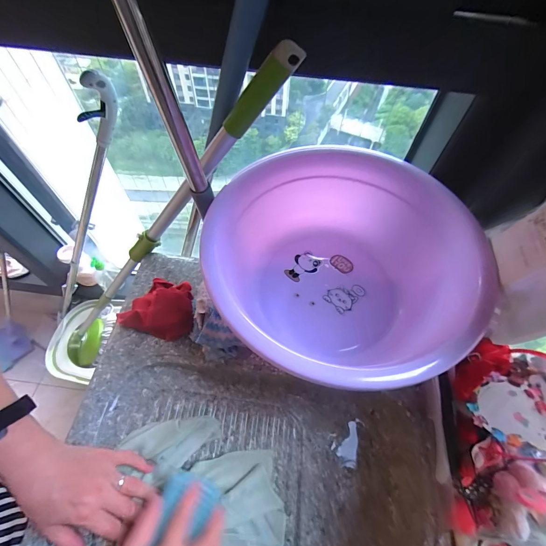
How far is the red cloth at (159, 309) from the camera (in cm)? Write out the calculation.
Edge pixels: (116, 316), (193, 316)
Actual size ~ 13.0 cm
Apparent size = 193 - 116 = 77 px
Focal length ~ 300 px
Distance = focal length * actual size / apparent size = 300 * 13.0 / 77 = 50.6 cm
